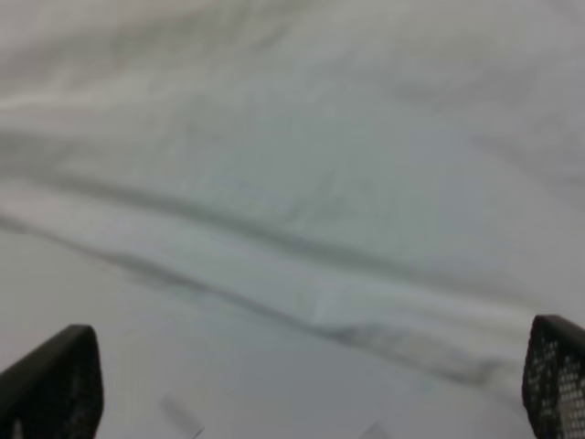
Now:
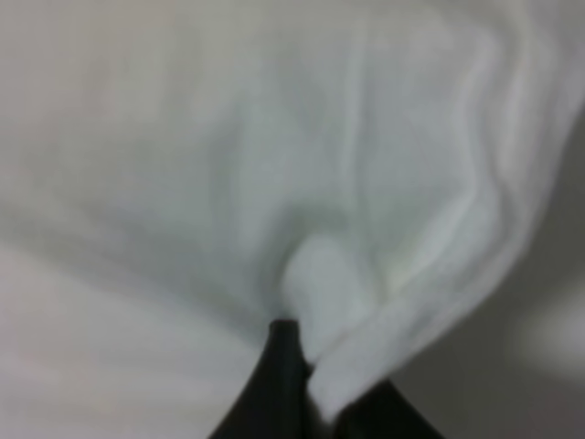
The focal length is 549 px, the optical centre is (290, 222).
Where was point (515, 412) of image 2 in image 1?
on the gripper
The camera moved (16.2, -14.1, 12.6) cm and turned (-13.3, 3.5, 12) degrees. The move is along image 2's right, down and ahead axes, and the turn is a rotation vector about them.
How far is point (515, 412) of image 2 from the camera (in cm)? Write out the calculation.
In image 1: it moves with the camera, so can't triangulate
Estimated depth ≈ 11.5 cm
